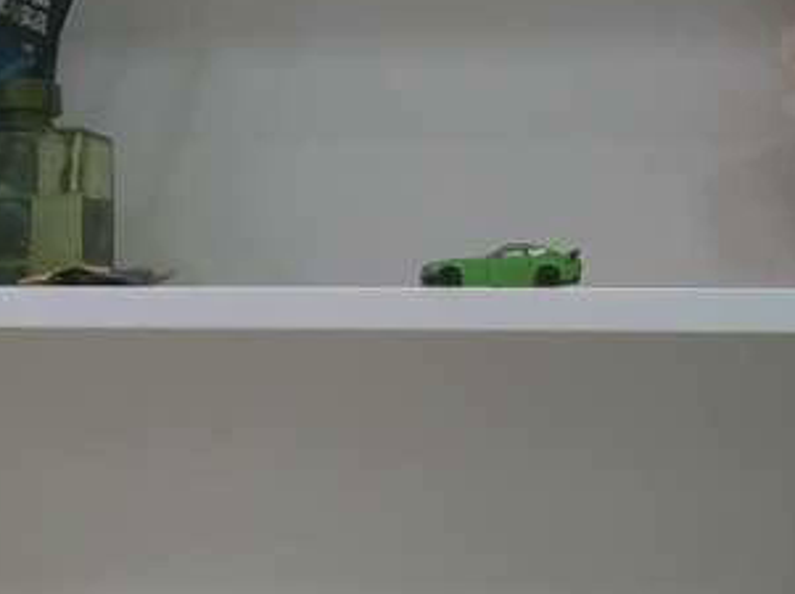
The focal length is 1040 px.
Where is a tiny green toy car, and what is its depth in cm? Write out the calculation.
Pixel: (516, 265)
Edge pixels: (426, 265), (582, 265)
Span in the image = 582 - 426 = 156 px
Physical span ≈ 7.9 cm
Distance from the camera = focal length · physical span / span in the image = 1040 · 7.9 / 156 = 52.7 cm
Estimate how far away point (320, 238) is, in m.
0.68
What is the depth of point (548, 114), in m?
0.66
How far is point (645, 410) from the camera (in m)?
0.67
